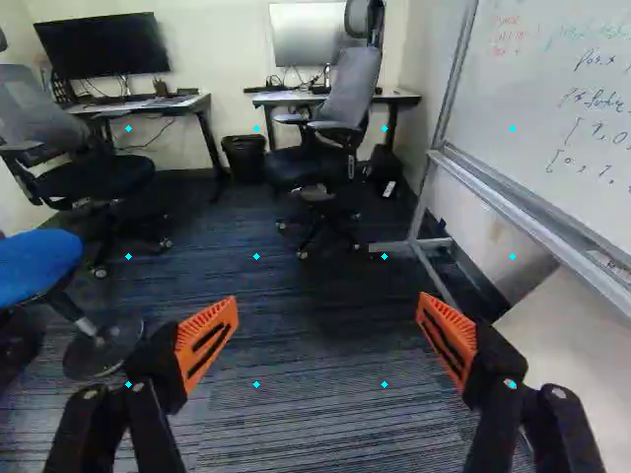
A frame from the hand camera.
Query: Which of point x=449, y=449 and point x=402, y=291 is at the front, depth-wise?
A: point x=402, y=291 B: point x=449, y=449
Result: B
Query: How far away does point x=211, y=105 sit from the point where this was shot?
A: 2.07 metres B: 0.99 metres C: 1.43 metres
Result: A
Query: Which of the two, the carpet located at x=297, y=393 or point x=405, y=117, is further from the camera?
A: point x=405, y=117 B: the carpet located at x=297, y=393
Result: A
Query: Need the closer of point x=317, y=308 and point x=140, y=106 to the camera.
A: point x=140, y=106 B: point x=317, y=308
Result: B
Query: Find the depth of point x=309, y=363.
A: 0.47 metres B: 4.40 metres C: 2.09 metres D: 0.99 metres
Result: D
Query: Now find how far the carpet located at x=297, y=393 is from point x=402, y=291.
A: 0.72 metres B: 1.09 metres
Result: A
